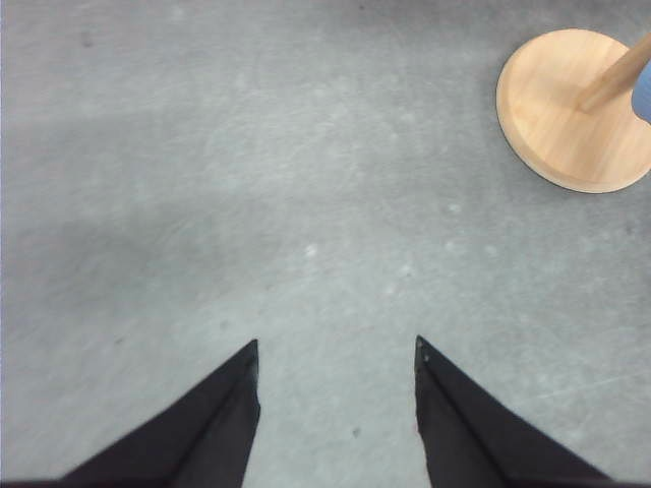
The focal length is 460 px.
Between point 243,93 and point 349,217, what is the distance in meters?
0.140

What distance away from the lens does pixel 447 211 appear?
385mm

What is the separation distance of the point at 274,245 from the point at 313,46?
0.604ft

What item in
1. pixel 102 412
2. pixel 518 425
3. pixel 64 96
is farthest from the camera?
pixel 64 96

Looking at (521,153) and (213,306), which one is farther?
(521,153)

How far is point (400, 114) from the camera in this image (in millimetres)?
402

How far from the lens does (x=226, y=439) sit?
9.1 cm

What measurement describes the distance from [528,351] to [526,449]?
0.315 m

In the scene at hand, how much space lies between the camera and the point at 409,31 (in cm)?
42.2

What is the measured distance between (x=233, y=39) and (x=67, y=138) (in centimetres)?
16.0

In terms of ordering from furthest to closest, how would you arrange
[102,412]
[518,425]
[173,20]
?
1. [173,20]
2. [102,412]
3. [518,425]

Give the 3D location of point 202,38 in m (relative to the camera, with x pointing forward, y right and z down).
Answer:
(0.401, -0.117, -0.177)

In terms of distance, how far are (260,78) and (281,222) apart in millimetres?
129

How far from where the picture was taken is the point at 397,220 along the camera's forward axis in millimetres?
380

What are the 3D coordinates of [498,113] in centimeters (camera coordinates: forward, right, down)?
(40.8, 14.1, -11.4)

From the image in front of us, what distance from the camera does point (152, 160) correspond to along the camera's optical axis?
1.219ft

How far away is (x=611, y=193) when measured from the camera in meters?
0.404

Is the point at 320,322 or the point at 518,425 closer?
the point at 518,425

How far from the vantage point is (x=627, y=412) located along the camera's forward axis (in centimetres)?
36.0

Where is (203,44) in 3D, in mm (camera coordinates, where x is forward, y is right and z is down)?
(400, -116, -172)

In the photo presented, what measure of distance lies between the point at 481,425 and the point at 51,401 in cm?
33.9

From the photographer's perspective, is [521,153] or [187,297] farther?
[521,153]

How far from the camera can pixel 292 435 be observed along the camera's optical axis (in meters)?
0.334
